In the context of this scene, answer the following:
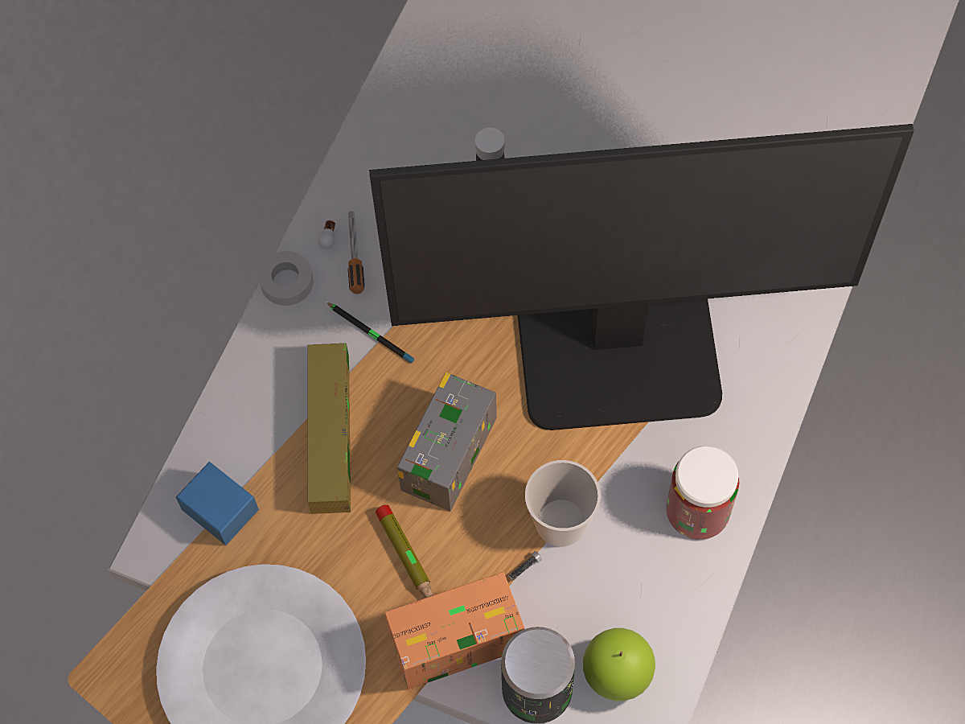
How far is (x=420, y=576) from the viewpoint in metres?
1.947

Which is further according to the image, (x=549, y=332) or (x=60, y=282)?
(x=60, y=282)

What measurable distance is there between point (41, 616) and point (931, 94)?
164.8 cm

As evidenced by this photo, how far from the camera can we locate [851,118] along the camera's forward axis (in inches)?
86.63

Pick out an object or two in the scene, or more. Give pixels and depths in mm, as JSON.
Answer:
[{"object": "jar", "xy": [702, 492], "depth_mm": 1881}, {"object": "box", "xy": [447, 442], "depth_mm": 1952}]

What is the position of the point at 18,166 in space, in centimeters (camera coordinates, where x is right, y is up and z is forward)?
(-76.3, 32.2, 297.8)

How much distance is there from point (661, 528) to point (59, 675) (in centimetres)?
105.8

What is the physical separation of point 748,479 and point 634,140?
0.453 meters

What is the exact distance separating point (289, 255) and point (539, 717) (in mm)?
618

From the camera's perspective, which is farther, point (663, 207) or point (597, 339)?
point (597, 339)

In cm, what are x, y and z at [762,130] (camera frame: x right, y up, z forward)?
(33.9, 28.0, 219.6)

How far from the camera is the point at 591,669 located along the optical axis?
1.863m

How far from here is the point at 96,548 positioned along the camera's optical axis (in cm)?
269.6

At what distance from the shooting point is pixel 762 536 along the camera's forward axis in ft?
8.803

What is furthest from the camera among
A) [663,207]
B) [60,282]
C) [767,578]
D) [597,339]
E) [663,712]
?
[60,282]

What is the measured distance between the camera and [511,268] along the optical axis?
6.053ft

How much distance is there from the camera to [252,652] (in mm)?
1928

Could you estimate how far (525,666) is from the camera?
180.9 cm
